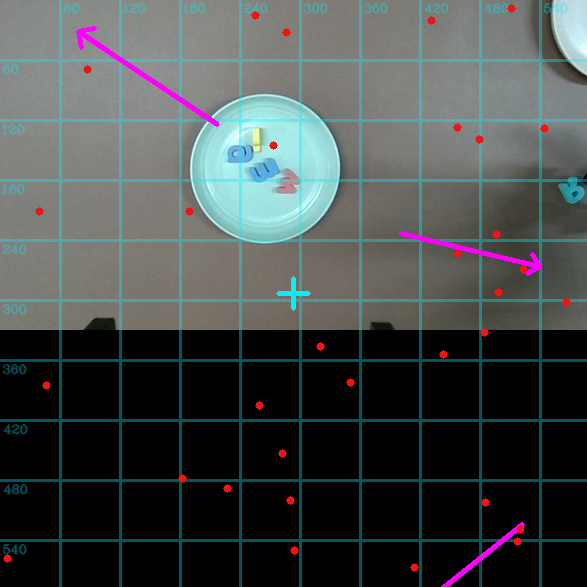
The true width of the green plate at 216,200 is 20.1 cm.
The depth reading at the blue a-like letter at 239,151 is 58.5 cm.
